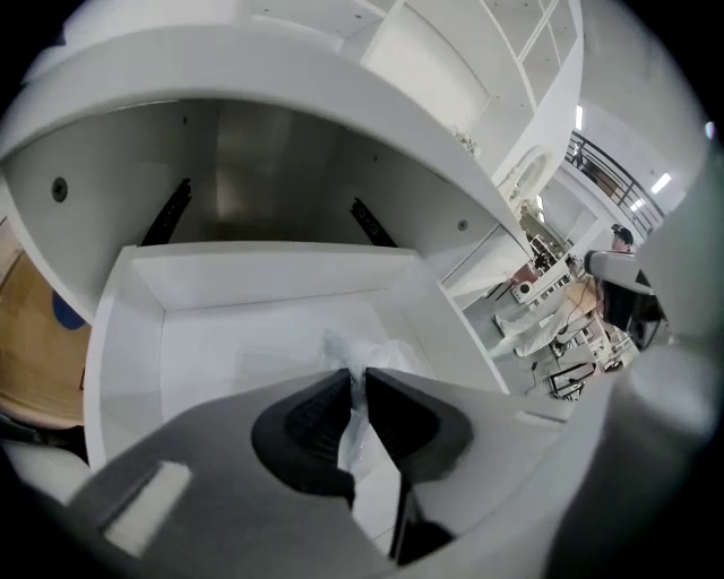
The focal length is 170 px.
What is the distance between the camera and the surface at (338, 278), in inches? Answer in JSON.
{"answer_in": 8.4}
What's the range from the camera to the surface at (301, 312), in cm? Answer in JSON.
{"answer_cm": 20.1}
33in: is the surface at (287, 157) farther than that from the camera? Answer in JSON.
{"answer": false}
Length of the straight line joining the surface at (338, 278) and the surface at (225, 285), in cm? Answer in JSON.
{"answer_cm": 12.7}
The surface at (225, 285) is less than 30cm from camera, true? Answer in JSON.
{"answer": true}
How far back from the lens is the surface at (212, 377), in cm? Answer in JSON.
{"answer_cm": 11.9}
